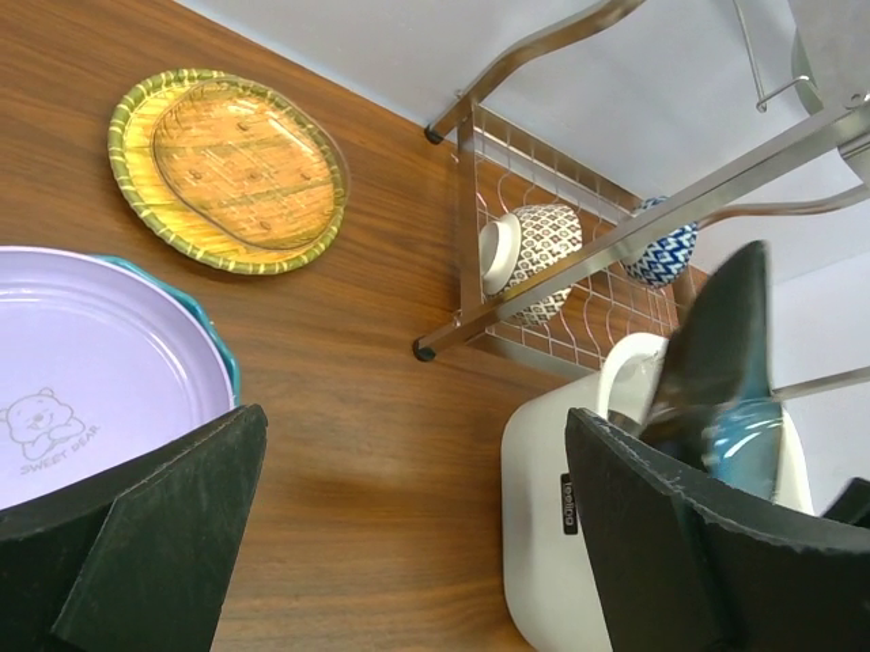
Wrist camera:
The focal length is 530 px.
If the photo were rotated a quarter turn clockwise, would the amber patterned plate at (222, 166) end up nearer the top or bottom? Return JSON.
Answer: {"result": "top"}
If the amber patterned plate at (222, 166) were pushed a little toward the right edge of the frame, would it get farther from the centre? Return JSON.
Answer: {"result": "no"}
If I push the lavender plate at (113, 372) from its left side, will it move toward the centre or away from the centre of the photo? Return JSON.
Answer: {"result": "toward the centre"}
